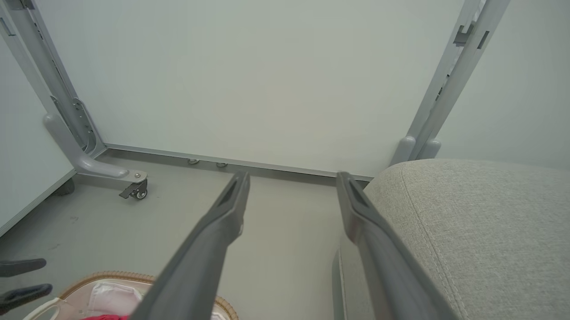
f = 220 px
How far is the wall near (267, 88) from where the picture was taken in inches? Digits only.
21.3
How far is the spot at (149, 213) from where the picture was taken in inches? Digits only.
23.9
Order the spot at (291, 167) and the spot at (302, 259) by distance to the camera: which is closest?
spot at (302, 259)
